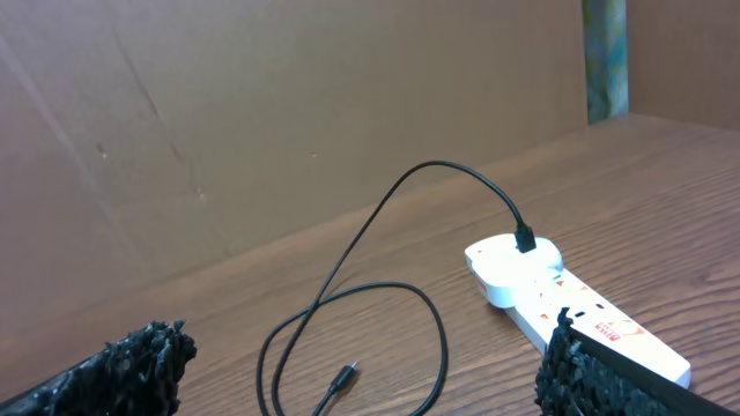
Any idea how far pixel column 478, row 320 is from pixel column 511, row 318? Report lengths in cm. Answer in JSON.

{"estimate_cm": 2.9}

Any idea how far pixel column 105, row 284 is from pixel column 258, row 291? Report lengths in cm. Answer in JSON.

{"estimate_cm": 31.5}

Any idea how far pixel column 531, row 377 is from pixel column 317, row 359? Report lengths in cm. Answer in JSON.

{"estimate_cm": 19.1}

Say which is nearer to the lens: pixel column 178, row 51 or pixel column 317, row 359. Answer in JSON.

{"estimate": "pixel column 317, row 359"}

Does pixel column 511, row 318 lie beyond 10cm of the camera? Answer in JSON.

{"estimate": true}

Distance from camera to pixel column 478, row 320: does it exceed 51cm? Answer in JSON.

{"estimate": false}

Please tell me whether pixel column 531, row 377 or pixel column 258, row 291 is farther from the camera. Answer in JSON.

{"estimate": "pixel column 258, row 291"}

